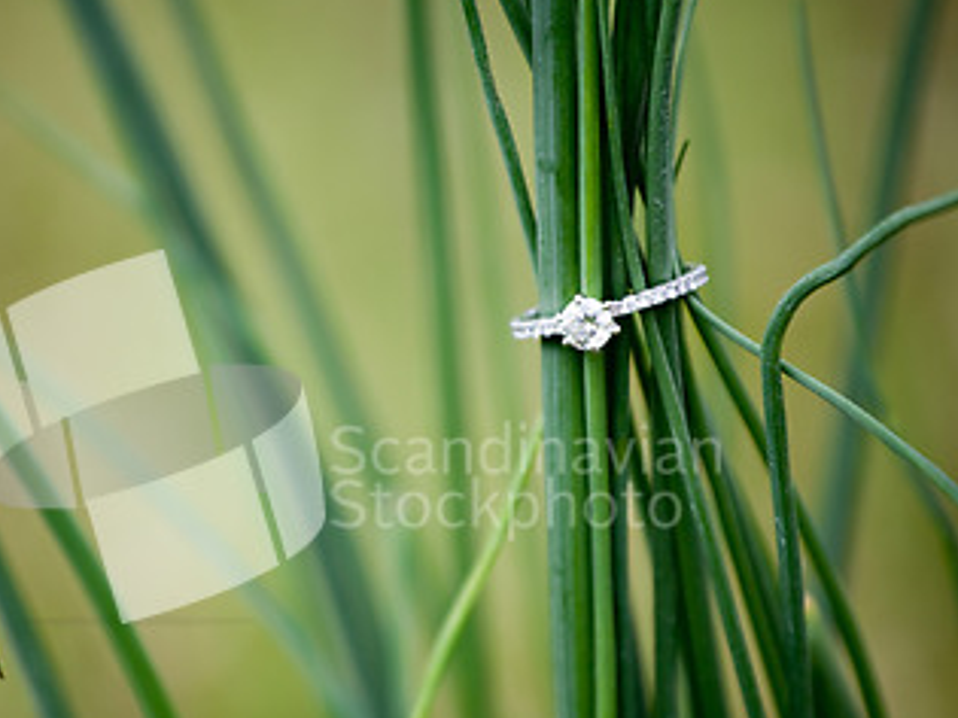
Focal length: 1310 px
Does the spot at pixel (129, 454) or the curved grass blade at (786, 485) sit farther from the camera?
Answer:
the spot at pixel (129, 454)
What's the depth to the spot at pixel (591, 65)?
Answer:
126 mm
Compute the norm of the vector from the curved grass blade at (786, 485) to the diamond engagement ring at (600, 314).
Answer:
27 mm
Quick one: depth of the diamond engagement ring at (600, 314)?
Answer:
128 mm
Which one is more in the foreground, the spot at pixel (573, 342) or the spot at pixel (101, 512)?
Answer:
the spot at pixel (573, 342)
